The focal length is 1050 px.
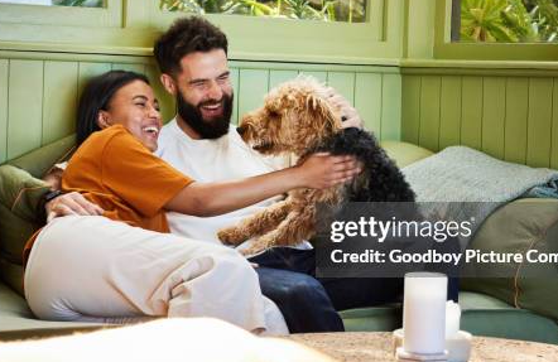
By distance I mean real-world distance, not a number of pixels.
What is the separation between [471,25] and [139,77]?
1.37 m

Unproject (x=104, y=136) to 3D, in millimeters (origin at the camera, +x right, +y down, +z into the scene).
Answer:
(-467, -118, 2793)

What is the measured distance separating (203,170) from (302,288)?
0.54 meters

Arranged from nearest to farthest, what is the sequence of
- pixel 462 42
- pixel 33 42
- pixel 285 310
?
1. pixel 285 310
2. pixel 33 42
3. pixel 462 42

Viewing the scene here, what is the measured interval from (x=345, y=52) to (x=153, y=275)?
1.63 metres

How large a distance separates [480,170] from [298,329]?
0.95 m

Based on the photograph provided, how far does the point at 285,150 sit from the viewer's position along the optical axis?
301 centimetres

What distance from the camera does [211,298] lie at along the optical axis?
2357mm

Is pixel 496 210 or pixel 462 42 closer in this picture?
pixel 496 210

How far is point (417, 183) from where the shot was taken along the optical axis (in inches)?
127

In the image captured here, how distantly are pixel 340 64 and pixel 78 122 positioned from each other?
997mm

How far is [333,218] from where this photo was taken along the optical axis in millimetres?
2914

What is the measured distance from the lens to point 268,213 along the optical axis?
297 centimetres

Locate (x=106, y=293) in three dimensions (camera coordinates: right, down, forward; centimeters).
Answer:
(-39, 25, 238)

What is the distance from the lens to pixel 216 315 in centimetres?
239

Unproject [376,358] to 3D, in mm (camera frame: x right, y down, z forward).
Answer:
(161, 294, 1750)

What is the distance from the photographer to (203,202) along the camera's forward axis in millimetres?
2821

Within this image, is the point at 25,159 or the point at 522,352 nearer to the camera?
the point at 522,352

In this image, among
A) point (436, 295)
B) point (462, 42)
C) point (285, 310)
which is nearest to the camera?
point (436, 295)

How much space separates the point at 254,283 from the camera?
2.45 metres

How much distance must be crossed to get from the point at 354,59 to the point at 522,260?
1079 mm

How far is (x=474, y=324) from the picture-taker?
2.79m

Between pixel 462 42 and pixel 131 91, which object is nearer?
pixel 131 91
